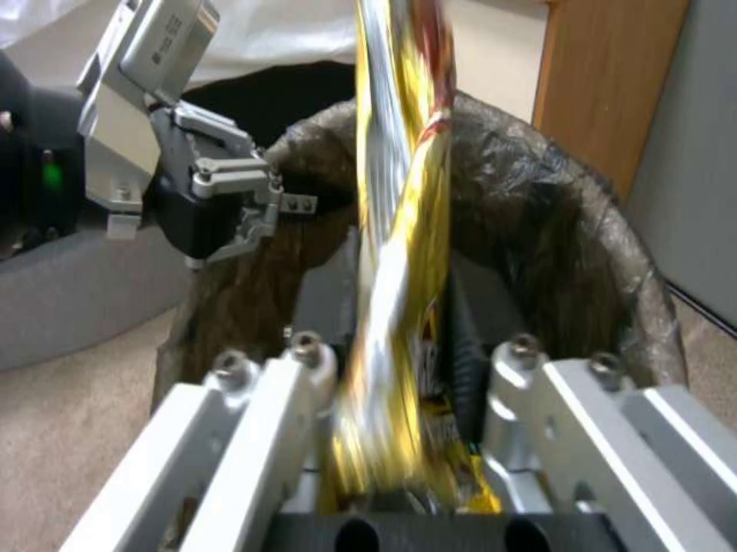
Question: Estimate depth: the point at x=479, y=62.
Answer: roughly 0.528 metres

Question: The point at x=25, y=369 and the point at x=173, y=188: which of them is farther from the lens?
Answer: the point at x=25, y=369

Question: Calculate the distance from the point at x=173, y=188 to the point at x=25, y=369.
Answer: roughly 0.813 metres

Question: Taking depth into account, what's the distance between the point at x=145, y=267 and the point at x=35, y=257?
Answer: roughly 0.164 metres

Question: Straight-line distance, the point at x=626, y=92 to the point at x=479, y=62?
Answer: roughly 0.237 metres

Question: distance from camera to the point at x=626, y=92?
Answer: roughly 0.559 metres

